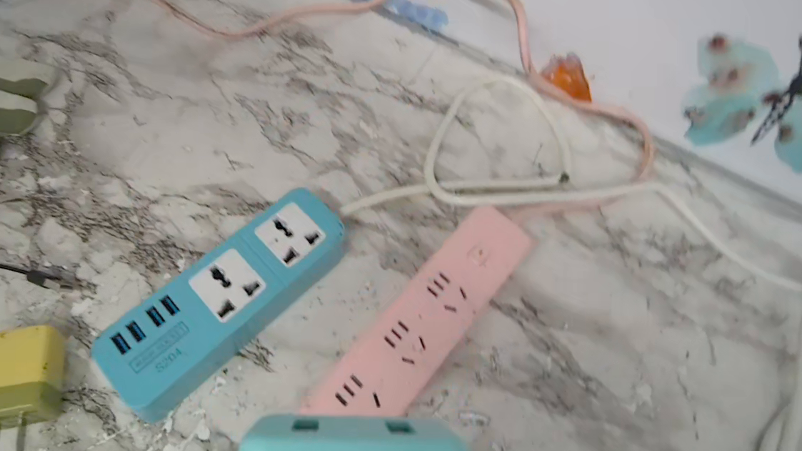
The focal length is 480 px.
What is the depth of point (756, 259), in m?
0.375
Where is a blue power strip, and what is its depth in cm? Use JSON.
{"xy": [194, 323], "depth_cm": 27.2}
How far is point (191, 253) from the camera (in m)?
0.327
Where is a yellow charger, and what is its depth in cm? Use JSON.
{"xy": [13, 389], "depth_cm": 24.8}
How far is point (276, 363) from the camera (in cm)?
29.6
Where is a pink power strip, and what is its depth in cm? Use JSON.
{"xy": [385, 371], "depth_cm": 27.7}
